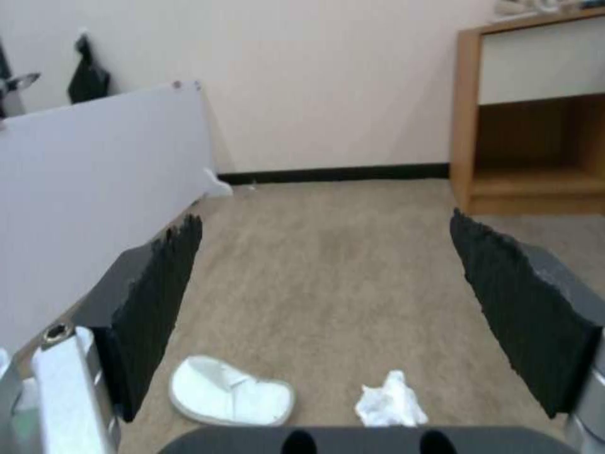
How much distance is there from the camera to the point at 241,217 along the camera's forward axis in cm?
126.9

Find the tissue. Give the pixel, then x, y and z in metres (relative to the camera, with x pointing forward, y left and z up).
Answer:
(391, 400), at (0.527, -0.151, -0.224)

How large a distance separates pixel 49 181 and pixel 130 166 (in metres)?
0.276

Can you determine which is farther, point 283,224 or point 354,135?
point 354,135

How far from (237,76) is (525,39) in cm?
107.5

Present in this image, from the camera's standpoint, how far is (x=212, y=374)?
0.617 m

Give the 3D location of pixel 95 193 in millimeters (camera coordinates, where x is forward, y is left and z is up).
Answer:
(951, 645, 75)

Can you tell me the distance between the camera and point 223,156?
1578mm

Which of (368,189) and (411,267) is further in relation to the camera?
(368,189)

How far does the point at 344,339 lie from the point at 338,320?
2.25 inches

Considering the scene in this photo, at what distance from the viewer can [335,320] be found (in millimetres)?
734

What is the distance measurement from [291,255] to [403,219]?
0.409 metres

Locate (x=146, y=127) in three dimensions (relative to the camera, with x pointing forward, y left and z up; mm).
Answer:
(1152, 588, 279)

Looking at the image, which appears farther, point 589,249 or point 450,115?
point 450,115

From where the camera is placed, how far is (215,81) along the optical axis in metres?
1.441

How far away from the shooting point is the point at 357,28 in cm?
120.5

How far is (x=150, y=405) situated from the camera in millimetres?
611

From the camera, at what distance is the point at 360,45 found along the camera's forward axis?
4.021 ft

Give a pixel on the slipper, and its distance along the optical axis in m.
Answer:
(230, 390), 0.587 m
